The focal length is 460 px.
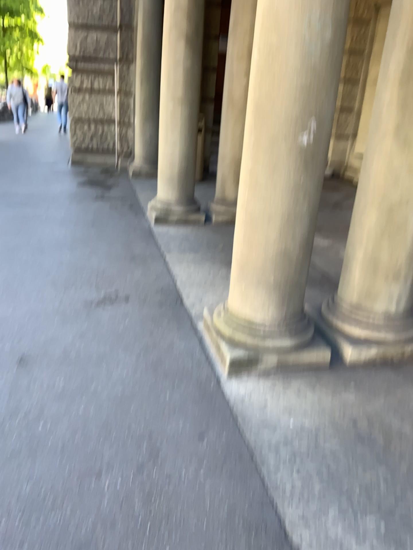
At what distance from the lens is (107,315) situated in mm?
2984

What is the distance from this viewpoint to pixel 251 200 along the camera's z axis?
223 centimetres

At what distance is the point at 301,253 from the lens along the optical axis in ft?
7.63

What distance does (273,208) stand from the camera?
2186 millimetres

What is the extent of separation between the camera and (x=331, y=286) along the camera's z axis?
3.61 metres

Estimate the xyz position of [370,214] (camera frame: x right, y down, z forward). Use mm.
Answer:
(856, -309, 2422)

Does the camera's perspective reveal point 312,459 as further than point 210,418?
No

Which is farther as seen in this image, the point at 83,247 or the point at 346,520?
the point at 83,247

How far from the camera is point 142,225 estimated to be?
4930 millimetres

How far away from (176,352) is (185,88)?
3189mm

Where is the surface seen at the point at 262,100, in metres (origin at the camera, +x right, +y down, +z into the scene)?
(0.25, -0.77, 2.06)

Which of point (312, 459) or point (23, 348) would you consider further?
point (23, 348)

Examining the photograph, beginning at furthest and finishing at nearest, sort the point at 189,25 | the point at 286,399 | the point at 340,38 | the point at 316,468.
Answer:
the point at 189,25
the point at 286,399
the point at 340,38
the point at 316,468

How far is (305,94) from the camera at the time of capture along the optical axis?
2.01m

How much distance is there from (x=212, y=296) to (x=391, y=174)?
150cm

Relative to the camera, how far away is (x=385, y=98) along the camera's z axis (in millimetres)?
2248

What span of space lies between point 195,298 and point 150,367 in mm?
928

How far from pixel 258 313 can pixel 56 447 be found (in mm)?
1143

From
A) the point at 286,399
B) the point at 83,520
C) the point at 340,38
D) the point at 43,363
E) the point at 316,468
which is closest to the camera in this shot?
the point at 83,520

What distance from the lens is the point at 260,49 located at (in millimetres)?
2021

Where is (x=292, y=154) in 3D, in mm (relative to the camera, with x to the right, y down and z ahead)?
(388, -542, 2098)

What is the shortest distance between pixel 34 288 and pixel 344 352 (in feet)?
7.21

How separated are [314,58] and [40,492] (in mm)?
2029
